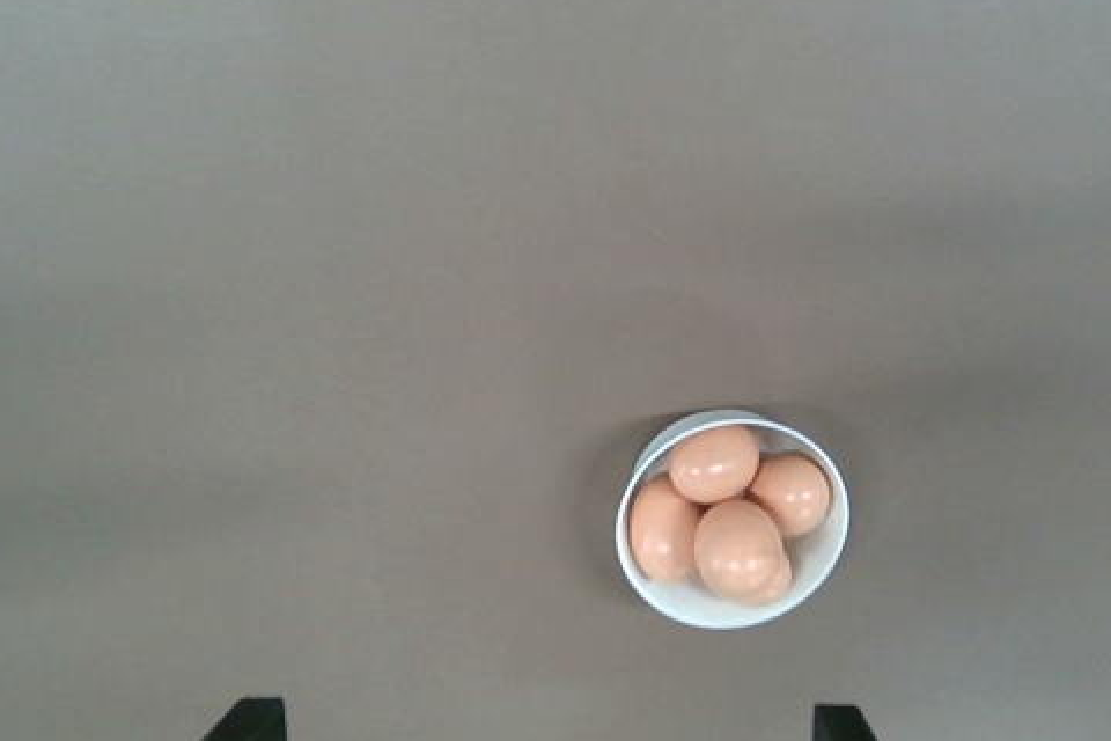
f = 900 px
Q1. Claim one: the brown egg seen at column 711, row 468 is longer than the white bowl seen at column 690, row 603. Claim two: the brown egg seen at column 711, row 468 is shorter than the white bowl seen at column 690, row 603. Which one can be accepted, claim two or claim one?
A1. Claim two.

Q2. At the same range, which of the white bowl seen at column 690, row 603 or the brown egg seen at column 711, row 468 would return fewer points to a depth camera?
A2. The brown egg.

